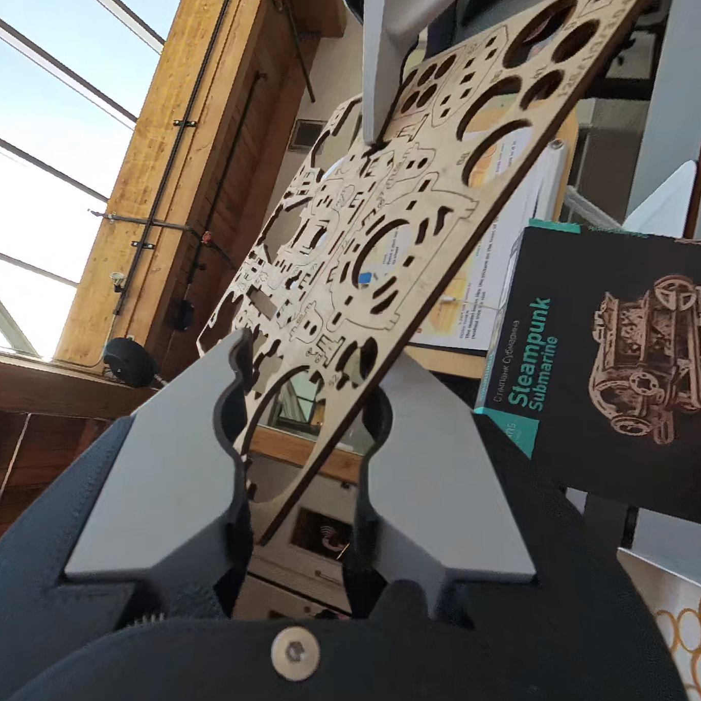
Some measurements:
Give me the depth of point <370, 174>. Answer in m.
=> It's 0.165 m away.
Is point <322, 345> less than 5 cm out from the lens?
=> No
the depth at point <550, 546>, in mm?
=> Estimated at 69 mm.
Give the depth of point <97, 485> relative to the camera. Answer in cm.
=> I'd estimate 7.1 cm.
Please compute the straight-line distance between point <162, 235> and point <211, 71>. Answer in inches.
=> 63.3 in
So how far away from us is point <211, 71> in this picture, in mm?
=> Point <211, 71> sits about 3708 mm away.
